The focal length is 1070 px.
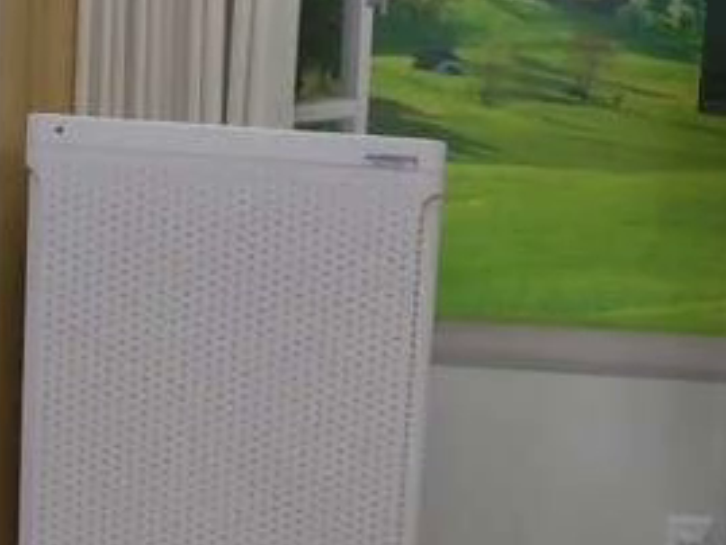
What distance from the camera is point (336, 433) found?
1451 millimetres

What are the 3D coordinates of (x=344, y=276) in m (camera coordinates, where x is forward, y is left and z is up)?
(1.440, 0.024, -0.008)

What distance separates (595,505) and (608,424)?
0.515ft

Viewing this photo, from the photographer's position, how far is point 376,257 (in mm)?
1437

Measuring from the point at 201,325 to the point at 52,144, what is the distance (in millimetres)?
309

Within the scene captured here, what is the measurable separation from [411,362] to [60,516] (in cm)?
53.6

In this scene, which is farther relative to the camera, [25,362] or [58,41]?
[58,41]

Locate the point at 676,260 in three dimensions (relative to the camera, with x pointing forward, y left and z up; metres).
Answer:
(1.930, -0.574, 0.020)

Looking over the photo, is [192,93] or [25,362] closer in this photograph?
[25,362]

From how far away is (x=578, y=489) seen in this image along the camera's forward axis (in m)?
1.964

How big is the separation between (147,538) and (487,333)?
76.5cm

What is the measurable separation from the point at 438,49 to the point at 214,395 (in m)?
0.818

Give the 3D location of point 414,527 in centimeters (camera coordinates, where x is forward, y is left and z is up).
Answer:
(143.5, -7.1, -35.1)

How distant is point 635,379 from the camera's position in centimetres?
194.6

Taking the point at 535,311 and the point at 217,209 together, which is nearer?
the point at 217,209

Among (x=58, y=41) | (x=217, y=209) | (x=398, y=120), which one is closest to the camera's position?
(x=217, y=209)

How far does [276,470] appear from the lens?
4.781 feet

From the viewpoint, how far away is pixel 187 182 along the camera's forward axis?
1.444 m

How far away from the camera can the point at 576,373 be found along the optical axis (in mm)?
1953

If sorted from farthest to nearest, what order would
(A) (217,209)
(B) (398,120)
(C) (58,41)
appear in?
(B) (398,120) > (C) (58,41) > (A) (217,209)

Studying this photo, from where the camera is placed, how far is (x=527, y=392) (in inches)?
77.20

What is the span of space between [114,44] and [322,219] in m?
0.607

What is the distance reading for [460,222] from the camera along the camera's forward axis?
75.50 inches
